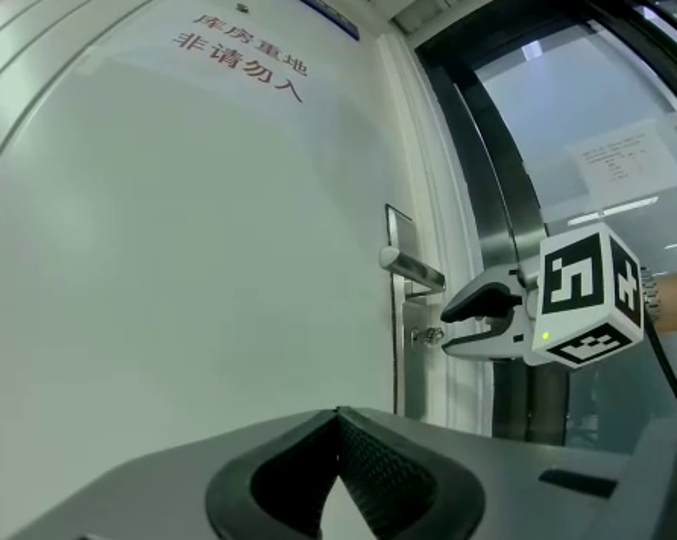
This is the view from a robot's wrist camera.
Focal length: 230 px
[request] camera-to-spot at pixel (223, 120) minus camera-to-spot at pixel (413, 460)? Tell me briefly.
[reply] Approximately 5.6in.
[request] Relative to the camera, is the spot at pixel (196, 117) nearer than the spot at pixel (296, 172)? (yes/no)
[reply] Yes.
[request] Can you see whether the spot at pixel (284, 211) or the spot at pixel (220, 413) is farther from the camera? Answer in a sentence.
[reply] The spot at pixel (284, 211) sits farther back.
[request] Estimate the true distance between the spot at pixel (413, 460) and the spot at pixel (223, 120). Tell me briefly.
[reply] Straight line: 11.3in.
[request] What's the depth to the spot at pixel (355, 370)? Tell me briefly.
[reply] About 9.1in.
